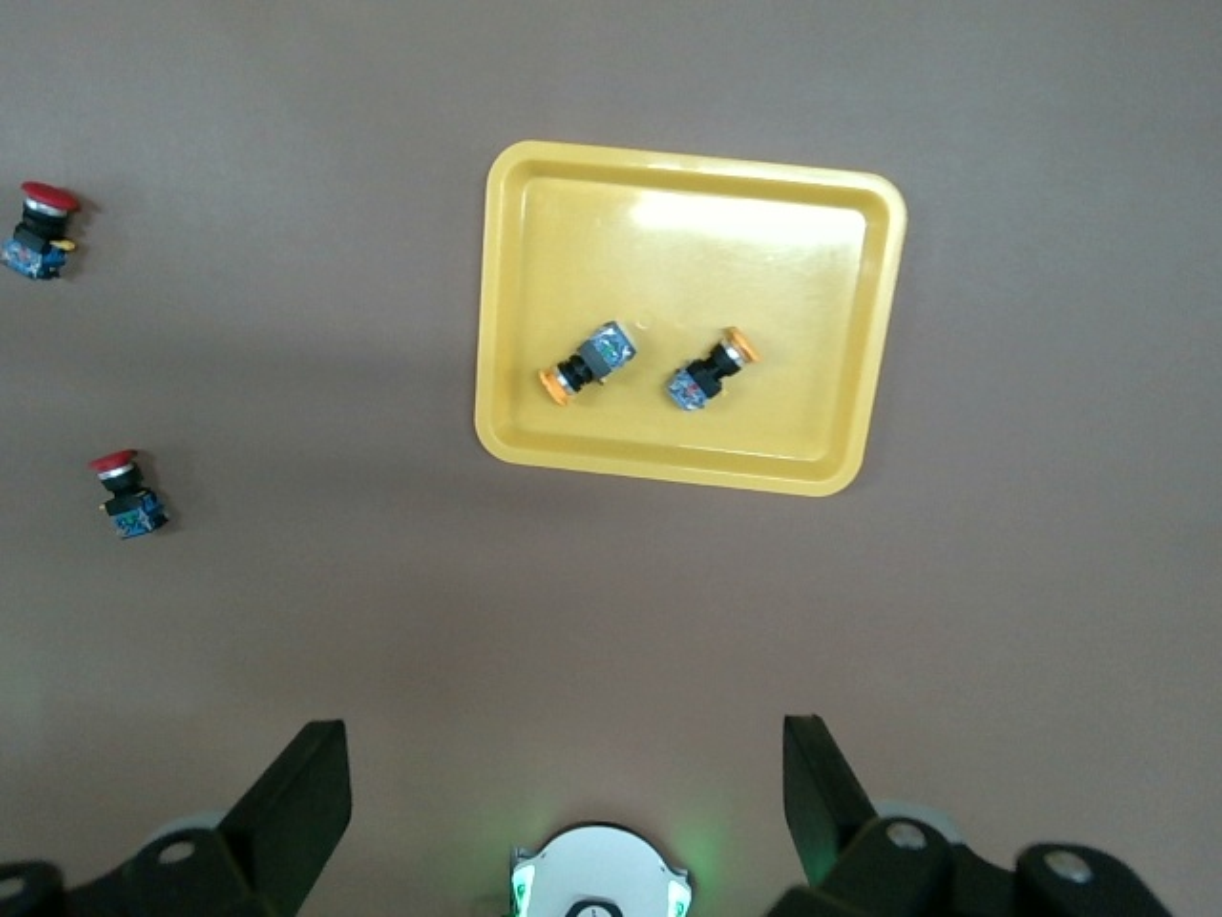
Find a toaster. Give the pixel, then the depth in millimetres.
There isn't a toaster in this view.
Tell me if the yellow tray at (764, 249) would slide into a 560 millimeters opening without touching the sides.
Yes.
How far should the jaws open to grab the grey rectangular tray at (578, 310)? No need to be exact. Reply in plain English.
I don't see the grey rectangular tray anywhere in the frame.
